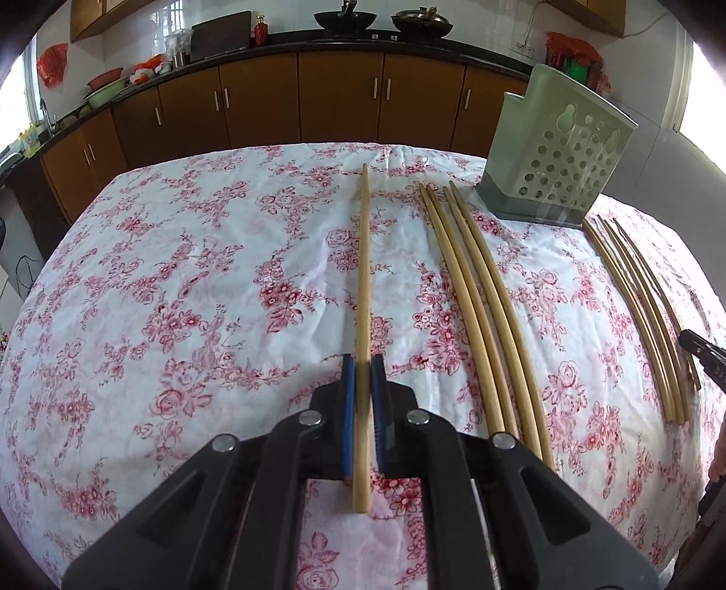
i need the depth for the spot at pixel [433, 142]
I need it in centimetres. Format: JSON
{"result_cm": 123.5}
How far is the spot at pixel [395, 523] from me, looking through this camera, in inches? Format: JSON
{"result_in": 3.4}
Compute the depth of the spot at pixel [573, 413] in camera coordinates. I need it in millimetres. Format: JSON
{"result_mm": 115}
